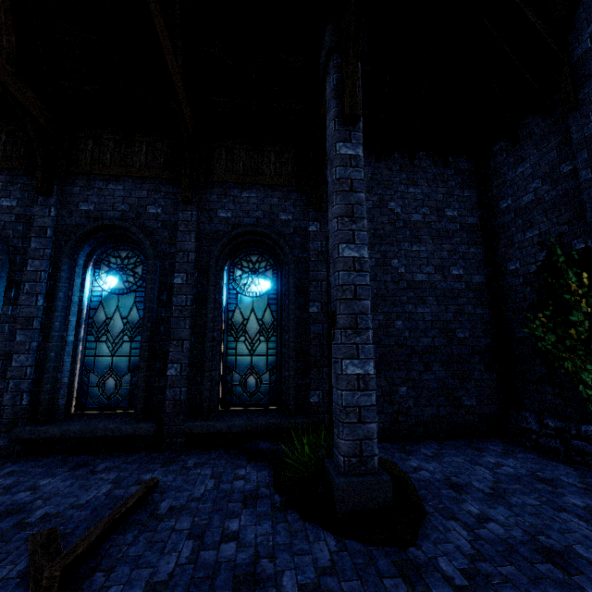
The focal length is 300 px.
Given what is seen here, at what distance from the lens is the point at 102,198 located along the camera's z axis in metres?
6.65

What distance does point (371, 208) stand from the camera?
740cm

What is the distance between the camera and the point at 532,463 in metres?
5.26

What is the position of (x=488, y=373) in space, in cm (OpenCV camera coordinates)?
(458, 183, 703)

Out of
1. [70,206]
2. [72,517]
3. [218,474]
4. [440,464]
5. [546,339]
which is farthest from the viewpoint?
[70,206]

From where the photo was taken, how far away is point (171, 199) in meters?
6.84

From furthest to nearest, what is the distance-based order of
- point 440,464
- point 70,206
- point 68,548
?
point 70,206, point 440,464, point 68,548

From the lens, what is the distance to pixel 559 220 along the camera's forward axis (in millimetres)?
5840

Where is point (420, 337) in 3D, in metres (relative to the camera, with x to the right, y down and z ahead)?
(2.93, 0.97, 6.98)

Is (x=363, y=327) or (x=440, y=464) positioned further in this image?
(x=440, y=464)

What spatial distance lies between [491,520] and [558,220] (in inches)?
219

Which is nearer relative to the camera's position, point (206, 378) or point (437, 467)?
point (437, 467)

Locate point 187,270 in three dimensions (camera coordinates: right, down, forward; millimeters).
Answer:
(-2400, -562, 6535)

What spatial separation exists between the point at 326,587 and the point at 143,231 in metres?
6.77

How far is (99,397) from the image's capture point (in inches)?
249

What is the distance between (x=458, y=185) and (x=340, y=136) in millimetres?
4978

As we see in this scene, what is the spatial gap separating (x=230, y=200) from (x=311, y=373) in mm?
4407

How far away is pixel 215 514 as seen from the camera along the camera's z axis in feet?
12.0

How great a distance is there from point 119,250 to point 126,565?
5.99 meters

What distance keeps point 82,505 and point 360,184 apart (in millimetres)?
5783

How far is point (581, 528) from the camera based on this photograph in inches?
133

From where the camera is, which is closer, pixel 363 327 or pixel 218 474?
pixel 363 327

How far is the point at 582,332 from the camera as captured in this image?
5230mm
